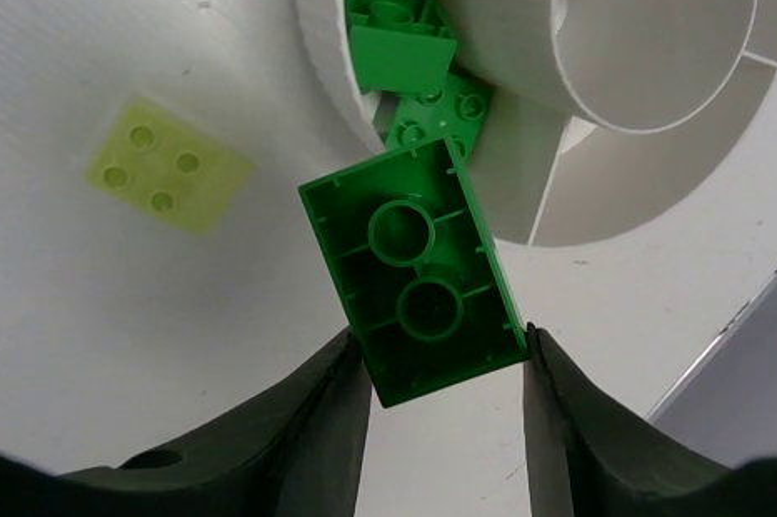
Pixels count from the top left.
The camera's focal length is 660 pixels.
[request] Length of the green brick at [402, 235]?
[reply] 4.7 centimeters.
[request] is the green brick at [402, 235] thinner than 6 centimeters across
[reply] Yes.
